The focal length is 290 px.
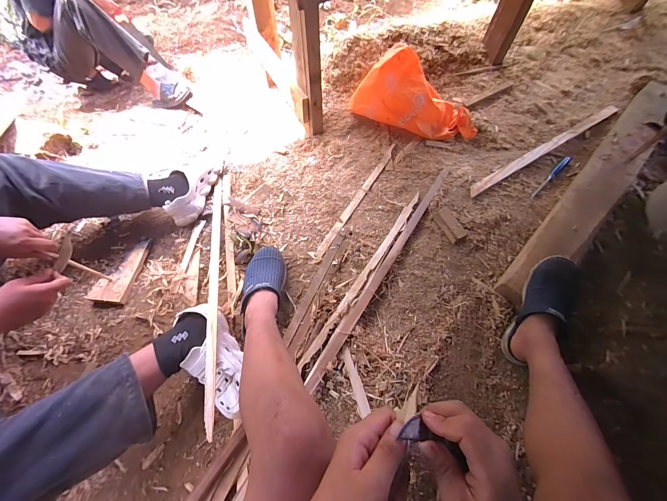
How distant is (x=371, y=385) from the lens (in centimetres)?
64.9

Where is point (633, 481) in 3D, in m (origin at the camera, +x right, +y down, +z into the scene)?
(0.689, 0.531, 0.657)

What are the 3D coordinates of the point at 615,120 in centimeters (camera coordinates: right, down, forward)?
(103.5, -47.8, 104.9)

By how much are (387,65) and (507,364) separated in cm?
97.1

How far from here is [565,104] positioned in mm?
1182

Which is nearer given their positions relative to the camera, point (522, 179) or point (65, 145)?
point (522, 179)

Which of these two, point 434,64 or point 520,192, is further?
point 434,64

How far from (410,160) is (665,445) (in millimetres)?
982

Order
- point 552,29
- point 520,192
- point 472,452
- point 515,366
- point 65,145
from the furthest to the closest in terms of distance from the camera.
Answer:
point 552,29 > point 65,145 > point 520,192 > point 515,366 > point 472,452

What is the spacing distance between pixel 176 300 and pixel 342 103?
0.885m

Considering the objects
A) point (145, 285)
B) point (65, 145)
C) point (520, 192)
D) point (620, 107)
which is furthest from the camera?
point (65, 145)

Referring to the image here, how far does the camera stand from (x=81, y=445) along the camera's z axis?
461 mm

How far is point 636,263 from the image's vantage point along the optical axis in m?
0.778

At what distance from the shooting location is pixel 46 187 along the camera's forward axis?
0.725 m

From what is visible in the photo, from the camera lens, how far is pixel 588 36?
4.324 feet

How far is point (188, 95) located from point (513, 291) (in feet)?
6.121

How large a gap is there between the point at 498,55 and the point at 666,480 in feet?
4.781

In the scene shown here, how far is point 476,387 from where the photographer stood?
65.7 cm

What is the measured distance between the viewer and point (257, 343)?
0.477 metres

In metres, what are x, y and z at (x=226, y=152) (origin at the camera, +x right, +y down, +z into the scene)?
(-0.462, -0.423, 1.236)

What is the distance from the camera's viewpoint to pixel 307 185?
0.958m

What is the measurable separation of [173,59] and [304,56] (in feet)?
6.455

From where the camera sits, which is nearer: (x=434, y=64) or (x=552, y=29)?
(x=434, y=64)
